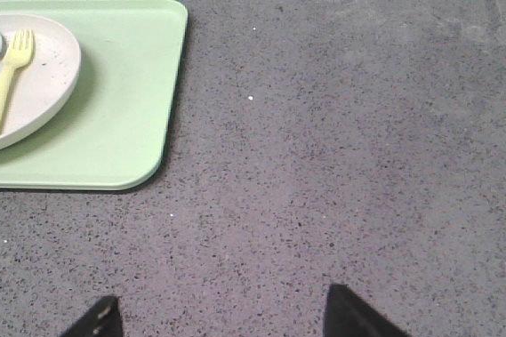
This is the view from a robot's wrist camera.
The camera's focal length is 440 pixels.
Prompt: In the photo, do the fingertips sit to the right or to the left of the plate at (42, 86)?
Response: right

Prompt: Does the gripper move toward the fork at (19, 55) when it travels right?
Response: no

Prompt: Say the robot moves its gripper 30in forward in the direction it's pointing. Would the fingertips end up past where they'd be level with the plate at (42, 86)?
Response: yes

